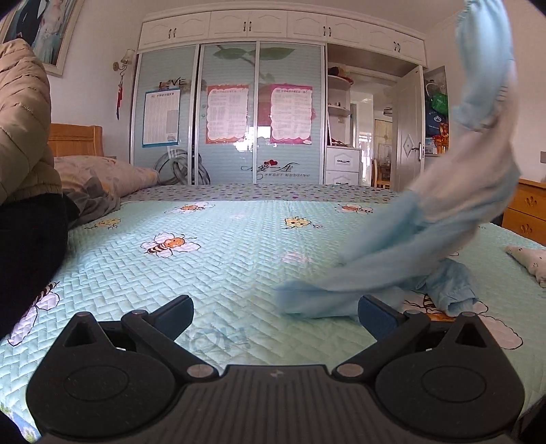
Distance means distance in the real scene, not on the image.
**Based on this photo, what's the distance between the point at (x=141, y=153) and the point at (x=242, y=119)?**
1.14 m.

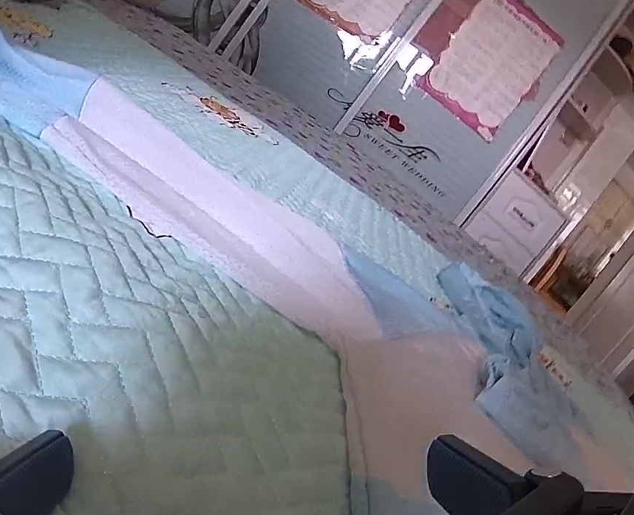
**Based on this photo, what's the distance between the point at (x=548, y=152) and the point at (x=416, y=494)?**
3.03 m.

